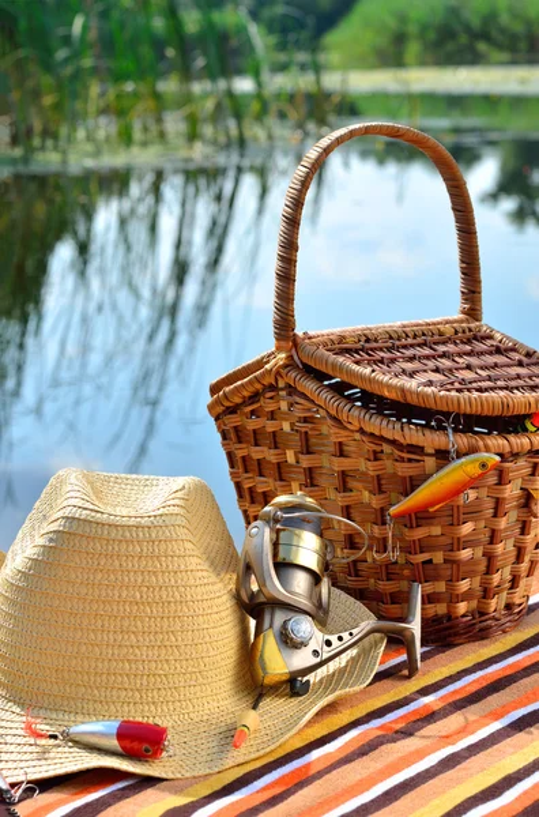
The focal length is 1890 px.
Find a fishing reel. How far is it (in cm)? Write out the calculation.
Location: (301, 597)
Edge pixels: (260, 512), (332, 659)
Size in the image = √((332 − 260)² + (659 − 512)²) = 164 px
Physical size ≈ 11.9 cm
Distance = focal length × physical size ÷ size in the image = 1890 × 11.9 ÷ 164 = 137.1 cm
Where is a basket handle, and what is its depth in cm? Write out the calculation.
Location: (298, 204)
Edge pixels: (279, 251), (467, 191)
Size in the image = √((467 − 279)² + (251 − 191)²) = 197 px
Physical size ≈ 15.7 cm
Distance = focal length × physical size ÷ size in the image = 1890 × 15.7 ÷ 197 = 150.6 cm
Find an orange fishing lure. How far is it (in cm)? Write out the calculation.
Location: (445, 484)
Edge pixels: (391, 516), (496, 455)
Size in the image = √((496 − 391)² + (516 − 455)²) = 121 px
Physical size ≈ 8.8 cm
Distance = focal length × physical size ÷ size in the image = 1890 × 8.8 ÷ 121 = 137.5 cm
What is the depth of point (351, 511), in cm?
146.1
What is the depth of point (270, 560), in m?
1.36
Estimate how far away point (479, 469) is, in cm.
136.8
